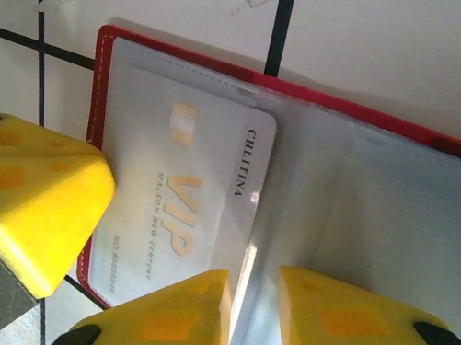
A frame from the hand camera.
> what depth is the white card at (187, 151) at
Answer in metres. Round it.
0.10
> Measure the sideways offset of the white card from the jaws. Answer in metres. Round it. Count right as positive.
-0.02
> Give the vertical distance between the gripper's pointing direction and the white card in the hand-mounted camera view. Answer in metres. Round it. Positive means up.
0.03
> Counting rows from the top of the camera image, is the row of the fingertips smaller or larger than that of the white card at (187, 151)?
larger
